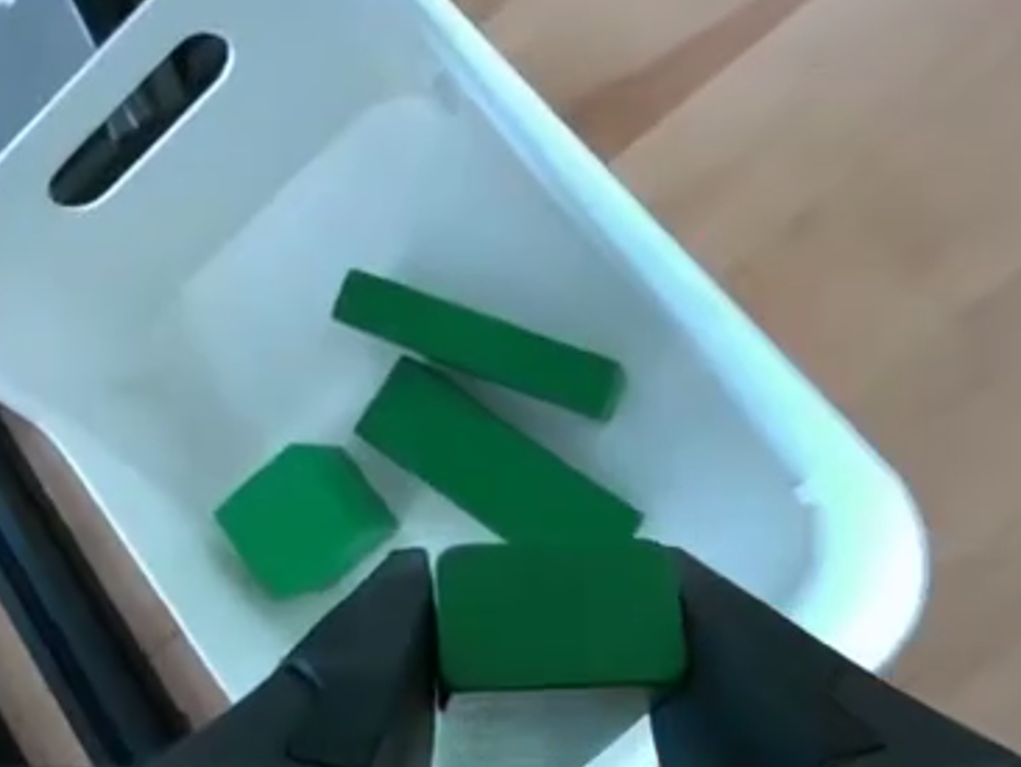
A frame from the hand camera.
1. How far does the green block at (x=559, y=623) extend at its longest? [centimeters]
2.4 centimeters
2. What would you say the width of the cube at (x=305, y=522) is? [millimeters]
38 millimeters
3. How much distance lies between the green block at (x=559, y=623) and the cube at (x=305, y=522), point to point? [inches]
5.8 inches
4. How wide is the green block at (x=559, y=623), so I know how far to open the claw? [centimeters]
1.4 centimeters
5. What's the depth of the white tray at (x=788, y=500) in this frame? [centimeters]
22.7 centimeters
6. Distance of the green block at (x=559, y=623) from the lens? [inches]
3.5 inches
